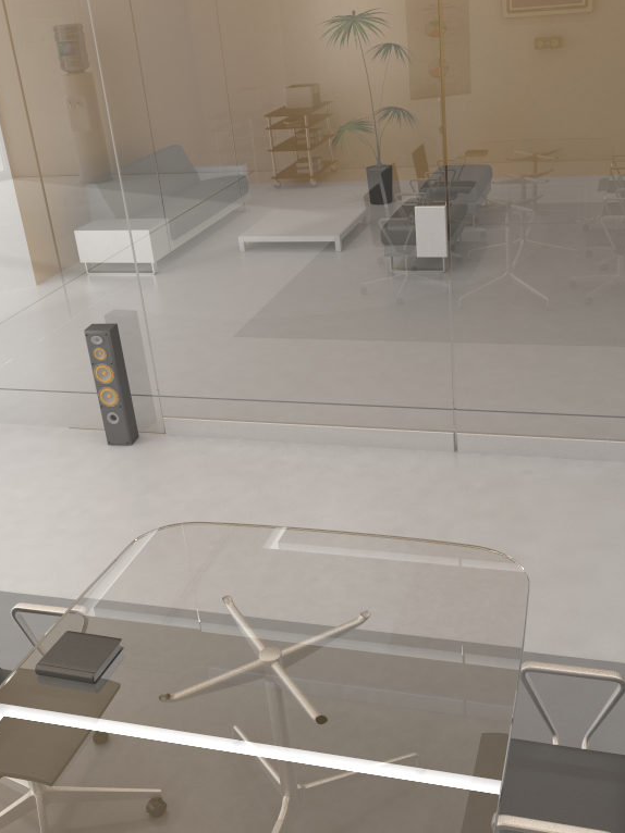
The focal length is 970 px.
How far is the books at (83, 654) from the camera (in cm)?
267.1
